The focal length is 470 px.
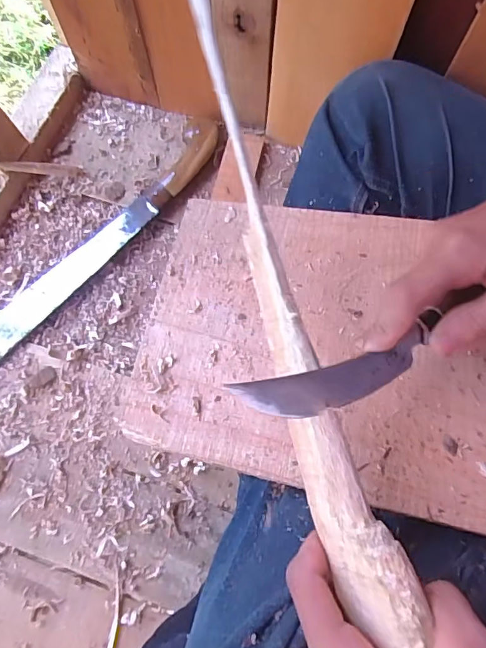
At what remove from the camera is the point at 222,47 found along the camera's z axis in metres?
0.456

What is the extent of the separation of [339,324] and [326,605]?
163 millimetres

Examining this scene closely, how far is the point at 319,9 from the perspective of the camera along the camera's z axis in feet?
1.240

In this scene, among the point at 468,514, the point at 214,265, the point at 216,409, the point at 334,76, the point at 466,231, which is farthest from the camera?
the point at 334,76

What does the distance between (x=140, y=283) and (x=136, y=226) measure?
67 mm

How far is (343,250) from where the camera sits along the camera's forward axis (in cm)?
35.5

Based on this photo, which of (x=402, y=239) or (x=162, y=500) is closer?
(x=402, y=239)

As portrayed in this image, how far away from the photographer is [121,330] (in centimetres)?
52.8

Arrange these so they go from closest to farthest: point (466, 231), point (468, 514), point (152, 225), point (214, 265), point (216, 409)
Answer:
point (466, 231) → point (468, 514) → point (216, 409) → point (214, 265) → point (152, 225)

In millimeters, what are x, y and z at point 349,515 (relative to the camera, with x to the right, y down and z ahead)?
(51, 88, 239)

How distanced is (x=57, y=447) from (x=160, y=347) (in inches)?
8.58

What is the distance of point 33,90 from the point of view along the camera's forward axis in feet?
1.863

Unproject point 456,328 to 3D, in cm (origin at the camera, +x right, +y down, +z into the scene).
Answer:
(11.1, 0.0, 24.4)

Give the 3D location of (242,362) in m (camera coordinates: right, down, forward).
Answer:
(0.000, 0.024, 0.341)

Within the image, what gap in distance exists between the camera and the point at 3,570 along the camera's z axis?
476 mm

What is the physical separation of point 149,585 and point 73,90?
0.570 meters

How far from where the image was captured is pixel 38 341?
52.2 cm

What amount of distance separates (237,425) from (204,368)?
0.046 meters

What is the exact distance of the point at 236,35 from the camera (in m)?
0.436

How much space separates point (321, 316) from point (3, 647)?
1.341 ft

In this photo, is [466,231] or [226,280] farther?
[226,280]

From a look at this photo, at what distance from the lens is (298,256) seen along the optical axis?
0.361 metres

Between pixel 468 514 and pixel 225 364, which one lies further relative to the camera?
pixel 225 364
